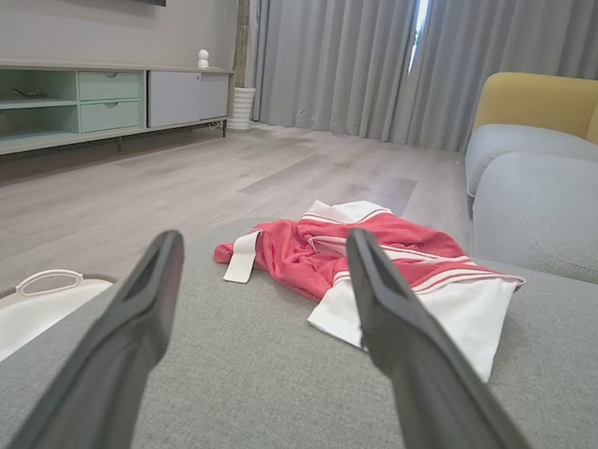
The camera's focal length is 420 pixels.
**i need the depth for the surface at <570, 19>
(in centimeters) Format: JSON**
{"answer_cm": 316.3}

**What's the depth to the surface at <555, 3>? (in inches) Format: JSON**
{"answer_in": 124.3}

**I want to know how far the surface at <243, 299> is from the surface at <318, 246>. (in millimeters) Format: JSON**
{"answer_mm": 111}

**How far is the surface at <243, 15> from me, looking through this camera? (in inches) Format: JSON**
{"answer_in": 128.1}

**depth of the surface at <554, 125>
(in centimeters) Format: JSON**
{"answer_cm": 261.5}

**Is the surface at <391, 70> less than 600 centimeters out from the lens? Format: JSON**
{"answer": true}

